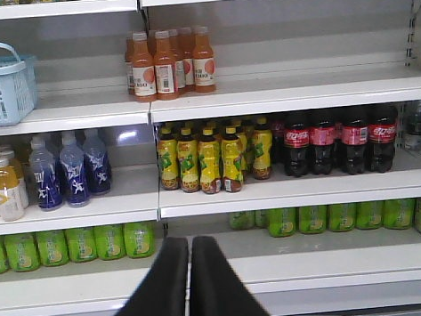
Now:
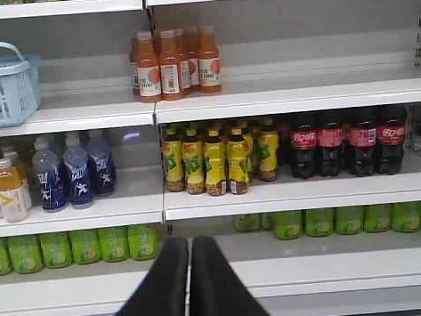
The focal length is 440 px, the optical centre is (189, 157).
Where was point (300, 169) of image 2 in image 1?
[293, 167]
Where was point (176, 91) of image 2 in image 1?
[171, 90]
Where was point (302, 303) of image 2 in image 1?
[295, 299]
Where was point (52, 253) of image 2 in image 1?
[49, 251]
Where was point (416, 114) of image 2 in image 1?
[407, 113]
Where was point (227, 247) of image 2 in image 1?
[222, 245]
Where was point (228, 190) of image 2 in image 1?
[222, 189]
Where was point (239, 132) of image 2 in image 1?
[234, 131]
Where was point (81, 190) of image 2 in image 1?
[77, 189]
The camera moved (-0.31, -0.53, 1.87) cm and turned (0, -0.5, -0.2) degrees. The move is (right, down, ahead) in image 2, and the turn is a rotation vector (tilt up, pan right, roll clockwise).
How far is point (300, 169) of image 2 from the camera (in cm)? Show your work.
Same point in image 1: (293, 167)
Lens distortion: small
Corrected for the turn = (293, 167) rotated by (0, 0.5, 0.2) degrees = (297, 167)
Disparity in x = 297 − 300 = -3 px, too small to triangulate
Estimated depth ≈ 123.5 cm
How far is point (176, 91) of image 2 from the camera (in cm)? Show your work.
Same point in image 1: (171, 90)
Lens distortion: small
Corrected for the turn = (171, 90) rotated by (0, 0.5, 0.2) degrees = (175, 90)
Disparity in x = 175 − 176 = -1 px, too small to triangulate
Estimated depth ≈ 113.0 cm
